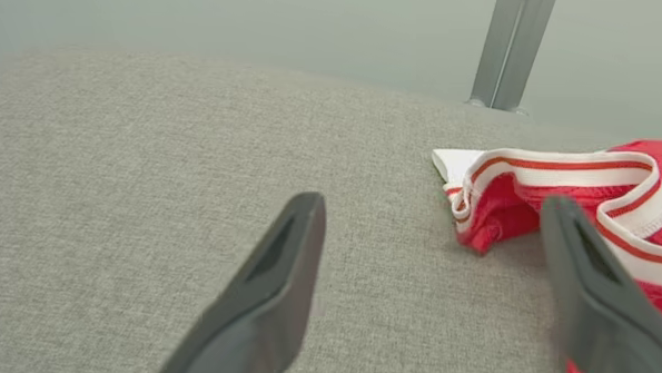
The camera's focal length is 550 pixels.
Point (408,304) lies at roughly twenty-four centimetres from the camera.
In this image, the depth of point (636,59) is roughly sixty-eight centimetres.
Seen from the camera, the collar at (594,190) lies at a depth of twenty-three centimetres.
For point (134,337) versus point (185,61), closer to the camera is point (134,337).
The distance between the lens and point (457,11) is sixty-nine centimetres.
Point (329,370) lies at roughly twenty-one centimetres from the camera.
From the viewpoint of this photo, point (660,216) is twenty-one centimetres away.
